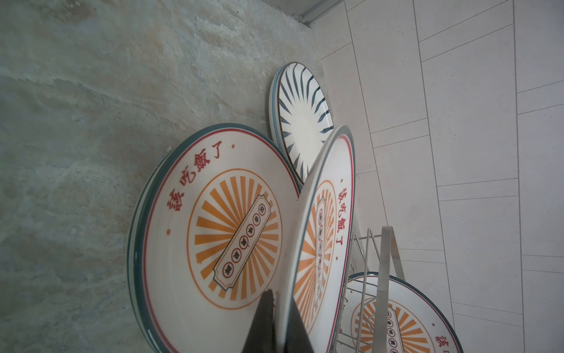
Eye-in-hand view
Q1. Distance of the surface at x=246, y=39 relative to the surface at x=371, y=17?
Options: 23.5 cm | 15.3 cm | 36.2 cm
A1. 36.2 cm

Q2. Compute the depth of the surface at x=371, y=17 in camera coordinates.
Options: 11.7 cm | 22.8 cm | 44.5 cm
A2. 44.5 cm

Q3. In this picture, how far from the camera is the surface at x=189, y=267?
Options: 28.3 cm | 54.8 cm | 14.6 cm
A3. 14.6 cm

Q4. I'd like the distance from the camera to the surface at x=115, y=276.
Options: 12.9 cm | 19.9 cm | 30.9 cm | 47.8 cm
A4. 12.9 cm

